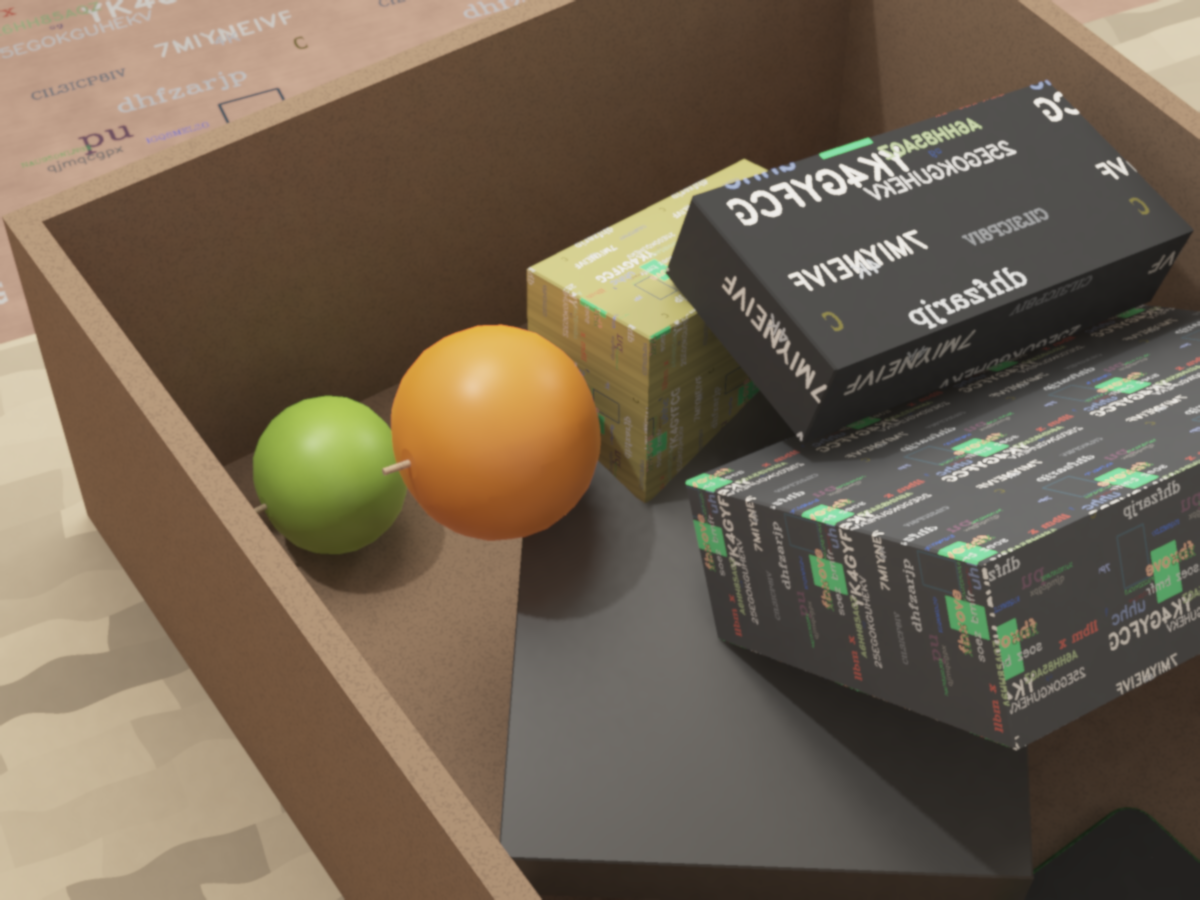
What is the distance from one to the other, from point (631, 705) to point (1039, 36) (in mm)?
319

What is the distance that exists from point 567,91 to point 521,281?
99 mm

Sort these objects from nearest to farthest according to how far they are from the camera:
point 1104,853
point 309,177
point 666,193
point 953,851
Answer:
point 953,851 → point 1104,853 → point 309,177 → point 666,193

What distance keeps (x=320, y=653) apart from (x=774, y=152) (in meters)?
0.438

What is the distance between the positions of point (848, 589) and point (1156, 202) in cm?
21.9

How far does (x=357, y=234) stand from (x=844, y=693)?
0.917 ft

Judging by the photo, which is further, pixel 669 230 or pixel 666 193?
pixel 666 193

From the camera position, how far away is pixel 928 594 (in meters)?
0.667

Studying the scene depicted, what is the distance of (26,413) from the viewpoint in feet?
3.148

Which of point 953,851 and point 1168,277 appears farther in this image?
point 1168,277

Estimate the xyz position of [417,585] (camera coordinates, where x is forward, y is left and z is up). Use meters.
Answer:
(0.891, 0.075, -0.055)

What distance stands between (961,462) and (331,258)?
29.4cm

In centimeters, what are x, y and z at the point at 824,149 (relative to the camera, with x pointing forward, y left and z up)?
(103.6, -10.7, 14.3)

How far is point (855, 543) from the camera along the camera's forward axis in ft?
2.269

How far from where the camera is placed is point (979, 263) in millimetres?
773

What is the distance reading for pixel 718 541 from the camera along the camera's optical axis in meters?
0.763

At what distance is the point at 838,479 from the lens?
737 mm

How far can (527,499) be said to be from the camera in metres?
0.761

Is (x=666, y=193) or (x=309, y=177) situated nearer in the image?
(x=309, y=177)

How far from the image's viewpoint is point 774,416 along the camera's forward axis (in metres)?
0.829

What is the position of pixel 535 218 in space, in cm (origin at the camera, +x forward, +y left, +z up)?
(94.8, 2.8, 10.1)

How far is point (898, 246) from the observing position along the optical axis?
0.769 m

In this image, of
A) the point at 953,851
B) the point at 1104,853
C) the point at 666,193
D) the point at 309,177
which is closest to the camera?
the point at 953,851
